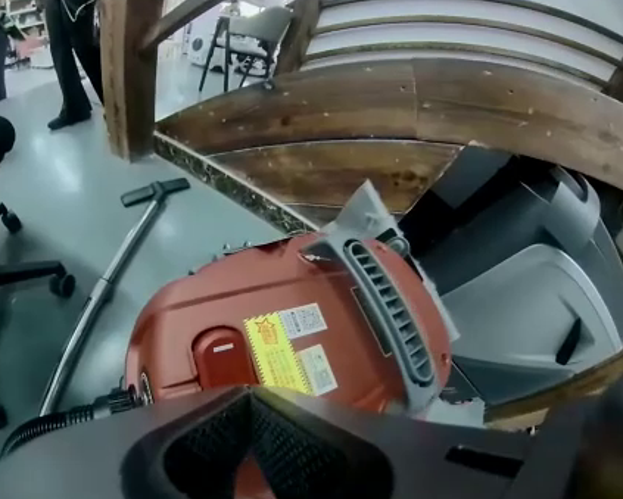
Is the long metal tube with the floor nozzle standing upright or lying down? Lying down on the floor
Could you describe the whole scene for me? A red vacuum cleaner with a grey handle and yellow and white labels sits in front of the gripper, with its hose and metal tube lying on a smooth grey-green floor. Beside it are wooden beams and boards, and a grey plastic item with a dark object on it sits to the right. In the background are a chair and the legs of someone in dark trousers.
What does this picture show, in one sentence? It shows a wide-angle view over a gripper of a red vacuum cleaner beside a wooden structure in an indoor room.
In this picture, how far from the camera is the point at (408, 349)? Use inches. approximately 5.3 in
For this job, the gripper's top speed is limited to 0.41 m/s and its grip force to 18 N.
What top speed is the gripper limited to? 0.41 m/s
